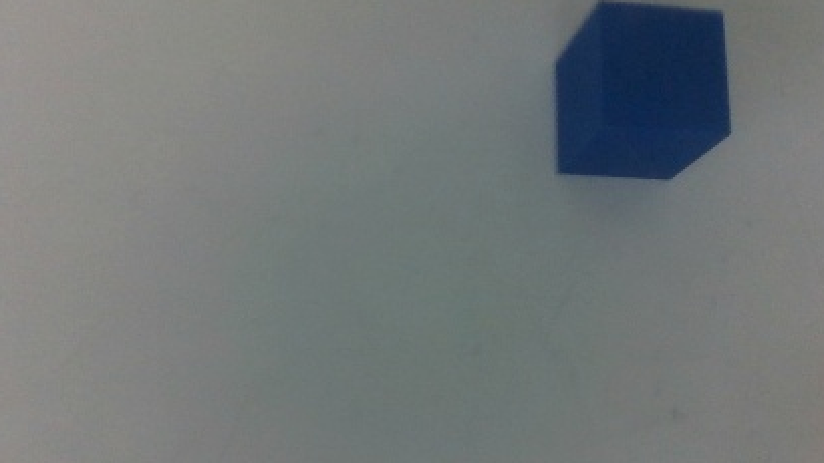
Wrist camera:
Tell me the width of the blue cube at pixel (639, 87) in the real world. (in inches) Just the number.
2.8

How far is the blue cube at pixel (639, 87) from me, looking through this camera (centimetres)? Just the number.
33.6

